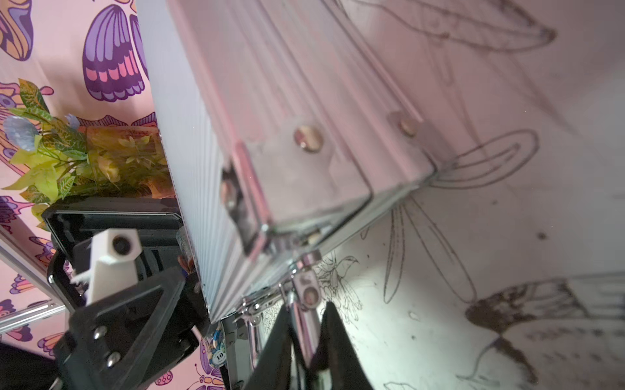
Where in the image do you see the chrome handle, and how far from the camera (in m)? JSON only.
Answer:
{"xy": [306, 293], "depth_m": 0.070}

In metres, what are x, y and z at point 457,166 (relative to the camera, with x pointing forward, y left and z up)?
(0.068, -0.047, 0.007)

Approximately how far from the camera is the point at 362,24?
0.083 m

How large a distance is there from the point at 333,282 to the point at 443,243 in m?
0.077

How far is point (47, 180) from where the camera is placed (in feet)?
1.150

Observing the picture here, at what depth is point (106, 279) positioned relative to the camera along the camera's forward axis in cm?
21.1

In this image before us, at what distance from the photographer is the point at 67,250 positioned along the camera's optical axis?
398 mm

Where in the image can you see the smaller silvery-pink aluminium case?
(305, 101)

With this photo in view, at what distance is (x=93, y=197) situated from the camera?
383 millimetres

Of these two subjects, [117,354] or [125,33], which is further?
[125,33]

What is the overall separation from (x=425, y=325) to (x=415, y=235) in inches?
1.39

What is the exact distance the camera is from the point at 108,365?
6.07 inches

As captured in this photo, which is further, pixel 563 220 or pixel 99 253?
pixel 99 253

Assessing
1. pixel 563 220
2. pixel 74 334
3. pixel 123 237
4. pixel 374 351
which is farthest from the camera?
pixel 123 237

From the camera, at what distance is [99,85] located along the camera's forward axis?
420 millimetres

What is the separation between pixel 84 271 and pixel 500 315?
12.22 inches

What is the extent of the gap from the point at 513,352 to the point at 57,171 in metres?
0.556

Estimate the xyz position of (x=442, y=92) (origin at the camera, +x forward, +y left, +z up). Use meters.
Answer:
(0.067, -0.042, 0.028)

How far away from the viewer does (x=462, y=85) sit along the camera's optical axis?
0.205 feet
